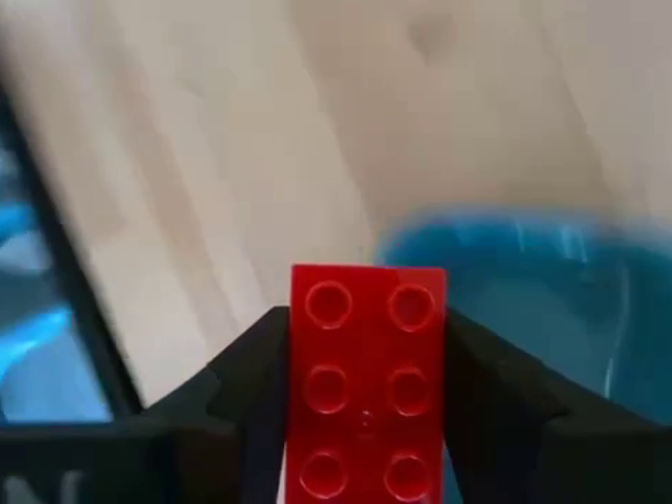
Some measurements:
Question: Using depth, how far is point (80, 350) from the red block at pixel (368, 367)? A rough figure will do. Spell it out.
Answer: twenty-nine centimetres

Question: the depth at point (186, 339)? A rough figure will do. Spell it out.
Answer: twenty-seven centimetres

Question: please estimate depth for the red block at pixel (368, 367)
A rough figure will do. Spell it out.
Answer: nine centimetres

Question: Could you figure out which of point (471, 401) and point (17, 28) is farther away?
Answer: point (17, 28)

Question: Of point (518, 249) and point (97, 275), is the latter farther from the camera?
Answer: yes

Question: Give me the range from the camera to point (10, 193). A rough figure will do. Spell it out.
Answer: thirty centimetres

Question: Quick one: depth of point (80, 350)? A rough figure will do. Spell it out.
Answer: thirty-one centimetres

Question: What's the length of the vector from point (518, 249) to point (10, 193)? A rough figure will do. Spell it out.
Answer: thirty-three centimetres

